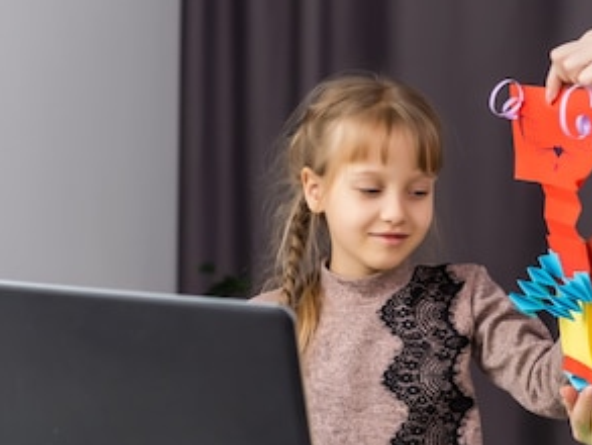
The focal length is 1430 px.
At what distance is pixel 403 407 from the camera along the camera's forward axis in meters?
1.91

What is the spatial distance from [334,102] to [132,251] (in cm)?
74

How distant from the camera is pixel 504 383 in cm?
189

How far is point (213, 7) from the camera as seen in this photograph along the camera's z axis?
9.31ft

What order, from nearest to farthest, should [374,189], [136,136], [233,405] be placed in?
1. [233,405]
2. [374,189]
3. [136,136]

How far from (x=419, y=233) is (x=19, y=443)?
0.85 m

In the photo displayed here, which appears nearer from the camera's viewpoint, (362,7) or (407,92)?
(407,92)

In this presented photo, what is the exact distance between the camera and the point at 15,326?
1146 mm

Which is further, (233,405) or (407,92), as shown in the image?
(407,92)

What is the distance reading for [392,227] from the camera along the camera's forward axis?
191 centimetres

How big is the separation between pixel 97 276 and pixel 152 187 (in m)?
0.30

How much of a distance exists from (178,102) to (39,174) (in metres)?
0.62

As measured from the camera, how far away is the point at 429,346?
1924mm

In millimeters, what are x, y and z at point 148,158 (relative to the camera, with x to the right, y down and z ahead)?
(-277, -120, 2725)

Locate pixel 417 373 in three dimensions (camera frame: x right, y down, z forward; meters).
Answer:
(0.16, 0.20, 1.92)

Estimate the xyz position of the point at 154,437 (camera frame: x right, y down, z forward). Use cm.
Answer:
(-11, 17, 112)

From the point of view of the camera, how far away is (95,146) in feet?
8.15

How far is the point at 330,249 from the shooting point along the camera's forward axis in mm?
2198

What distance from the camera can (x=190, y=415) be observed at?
109cm

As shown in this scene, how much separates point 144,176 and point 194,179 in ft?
0.47

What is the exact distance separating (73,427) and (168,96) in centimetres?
171

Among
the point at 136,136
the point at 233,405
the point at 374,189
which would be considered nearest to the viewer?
the point at 233,405
